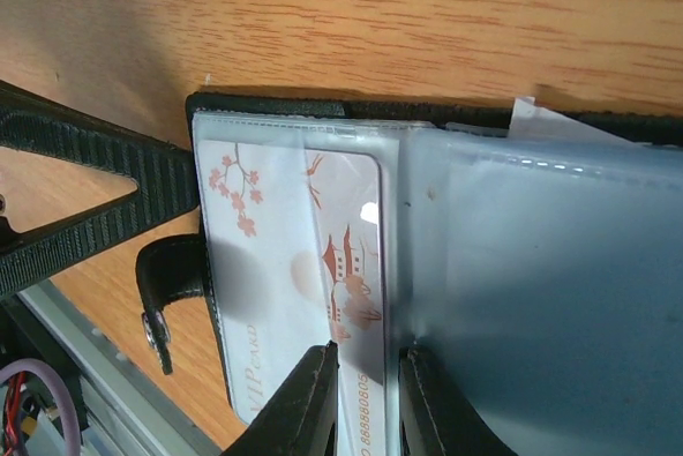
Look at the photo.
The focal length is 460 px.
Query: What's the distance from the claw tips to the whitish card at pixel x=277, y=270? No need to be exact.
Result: Something like 3 cm.
